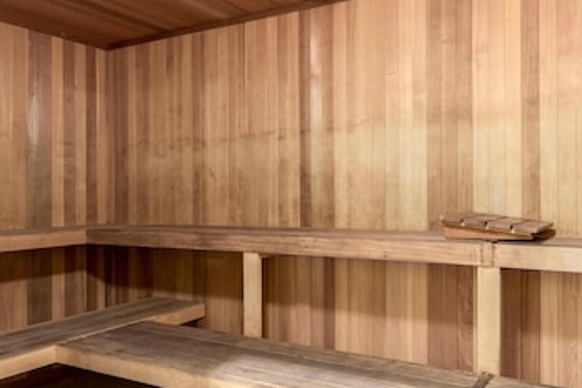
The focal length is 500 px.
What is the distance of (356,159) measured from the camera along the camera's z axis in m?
2.55

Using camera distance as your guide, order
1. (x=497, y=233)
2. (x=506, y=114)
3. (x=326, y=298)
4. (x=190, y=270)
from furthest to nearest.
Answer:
(x=190, y=270), (x=326, y=298), (x=506, y=114), (x=497, y=233)

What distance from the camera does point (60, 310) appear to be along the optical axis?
354 cm

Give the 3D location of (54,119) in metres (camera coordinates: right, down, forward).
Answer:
(-1.49, -0.48, 3.49)

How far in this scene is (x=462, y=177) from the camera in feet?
7.24

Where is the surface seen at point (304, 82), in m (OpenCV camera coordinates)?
(0.09, -0.61, 2.73)

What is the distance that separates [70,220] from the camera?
357 centimetres

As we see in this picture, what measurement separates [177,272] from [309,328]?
1.06m

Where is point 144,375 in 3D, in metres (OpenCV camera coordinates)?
(-0.57, 0.73, 2.14)

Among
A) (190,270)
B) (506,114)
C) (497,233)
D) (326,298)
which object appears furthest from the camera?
(190,270)

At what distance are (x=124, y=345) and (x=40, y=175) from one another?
1.54 m

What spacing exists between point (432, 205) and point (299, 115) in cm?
91

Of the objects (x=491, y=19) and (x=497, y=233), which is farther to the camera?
(x=491, y=19)

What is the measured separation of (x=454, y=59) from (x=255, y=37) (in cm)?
121

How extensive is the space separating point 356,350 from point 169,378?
931 mm

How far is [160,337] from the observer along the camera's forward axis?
249 cm

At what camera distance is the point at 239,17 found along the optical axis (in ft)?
9.75

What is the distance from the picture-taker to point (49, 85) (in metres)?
3.46

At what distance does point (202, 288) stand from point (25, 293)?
107 centimetres

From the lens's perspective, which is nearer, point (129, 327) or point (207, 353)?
point (207, 353)

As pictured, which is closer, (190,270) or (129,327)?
(129,327)

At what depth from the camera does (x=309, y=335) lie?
2708 mm

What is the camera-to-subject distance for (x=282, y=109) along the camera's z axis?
9.27 feet
